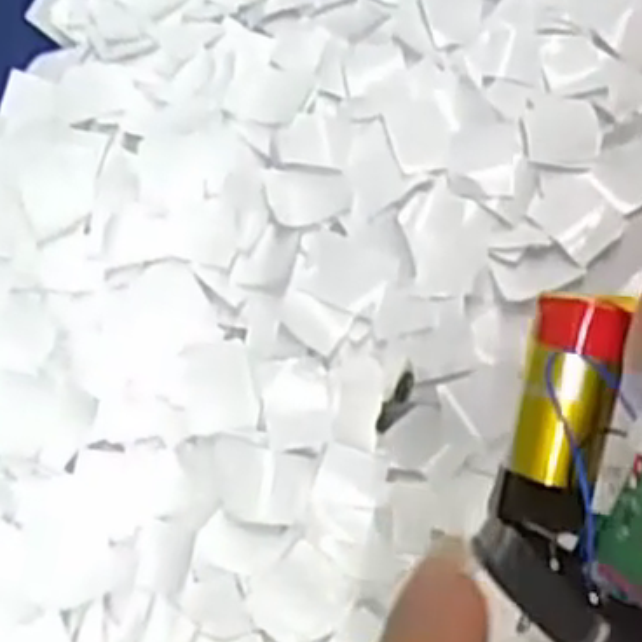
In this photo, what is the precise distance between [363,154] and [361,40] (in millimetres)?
31

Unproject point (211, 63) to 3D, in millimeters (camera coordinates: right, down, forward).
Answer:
(-28, -65, 289)

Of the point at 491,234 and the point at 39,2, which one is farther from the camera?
the point at 39,2

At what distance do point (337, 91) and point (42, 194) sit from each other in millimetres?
75

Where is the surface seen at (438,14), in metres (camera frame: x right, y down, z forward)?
(0.030, -0.077, 0.283)

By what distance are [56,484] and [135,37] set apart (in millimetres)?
112

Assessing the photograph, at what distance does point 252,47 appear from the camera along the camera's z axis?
0.286 m

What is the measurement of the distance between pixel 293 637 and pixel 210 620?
20mm

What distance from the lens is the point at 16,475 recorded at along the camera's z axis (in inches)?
11.01

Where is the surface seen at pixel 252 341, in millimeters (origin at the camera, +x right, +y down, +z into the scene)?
(-15, 4, 266)

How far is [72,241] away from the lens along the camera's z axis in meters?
0.279

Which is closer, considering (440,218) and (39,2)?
(440,218)

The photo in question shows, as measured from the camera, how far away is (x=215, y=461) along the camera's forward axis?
0.266m

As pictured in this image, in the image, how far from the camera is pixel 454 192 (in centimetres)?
26.3

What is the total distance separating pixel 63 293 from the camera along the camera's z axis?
27.5 centimetres

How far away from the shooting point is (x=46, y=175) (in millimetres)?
285

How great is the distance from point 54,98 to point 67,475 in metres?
0.093

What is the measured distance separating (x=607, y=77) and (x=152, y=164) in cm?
11.2

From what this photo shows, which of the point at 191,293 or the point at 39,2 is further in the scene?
the point at 39,2

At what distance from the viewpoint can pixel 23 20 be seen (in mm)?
301

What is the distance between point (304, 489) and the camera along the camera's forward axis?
0.862ft
